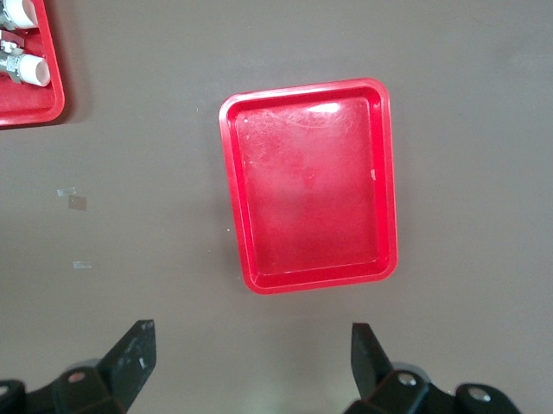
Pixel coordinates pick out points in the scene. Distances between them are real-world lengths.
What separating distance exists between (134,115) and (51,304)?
377 mm

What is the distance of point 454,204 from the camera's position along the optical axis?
0.573 m

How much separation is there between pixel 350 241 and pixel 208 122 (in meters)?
0.311

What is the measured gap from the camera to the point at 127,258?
585 mm

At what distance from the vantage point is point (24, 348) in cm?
61.8

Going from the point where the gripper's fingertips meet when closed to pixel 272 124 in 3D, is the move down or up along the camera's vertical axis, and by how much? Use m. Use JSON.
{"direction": "up", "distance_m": 0.195}

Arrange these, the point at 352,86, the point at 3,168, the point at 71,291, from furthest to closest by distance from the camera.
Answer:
the point at 71,291, the point at 3,168, the point at 352,86

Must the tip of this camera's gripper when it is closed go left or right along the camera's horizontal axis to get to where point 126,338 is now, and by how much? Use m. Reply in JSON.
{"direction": "left", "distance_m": 0.049}

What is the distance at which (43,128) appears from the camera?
537mm

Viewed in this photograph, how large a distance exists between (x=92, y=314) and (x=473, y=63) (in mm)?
781

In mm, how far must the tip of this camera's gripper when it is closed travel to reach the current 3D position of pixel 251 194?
410

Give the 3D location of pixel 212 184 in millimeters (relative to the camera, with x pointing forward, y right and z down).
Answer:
(560, -110, -41)

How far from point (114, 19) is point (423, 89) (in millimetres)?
494

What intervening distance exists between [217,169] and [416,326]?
1.517ft

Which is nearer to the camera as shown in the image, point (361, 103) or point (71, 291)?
point (361, 103)

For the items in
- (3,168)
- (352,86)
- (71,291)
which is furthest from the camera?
(71,291)

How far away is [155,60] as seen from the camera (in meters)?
0.519

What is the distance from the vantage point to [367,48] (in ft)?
1.705

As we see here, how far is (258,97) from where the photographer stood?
50.9 centimetres

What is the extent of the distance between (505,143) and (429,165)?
5.10 inches

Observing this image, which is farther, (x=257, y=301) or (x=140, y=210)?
(x=257, y=301)

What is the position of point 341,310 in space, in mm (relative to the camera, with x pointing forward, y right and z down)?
(611, 115, 188)

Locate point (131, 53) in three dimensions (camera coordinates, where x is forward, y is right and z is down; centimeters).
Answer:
(51.6, -22.8, -24.2)

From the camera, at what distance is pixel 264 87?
1.738 ft

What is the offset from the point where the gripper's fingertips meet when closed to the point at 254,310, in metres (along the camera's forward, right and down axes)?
(0.445, -0.033, 0.126)

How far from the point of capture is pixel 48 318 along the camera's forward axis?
0.607 metres

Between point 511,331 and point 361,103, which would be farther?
point 511,331
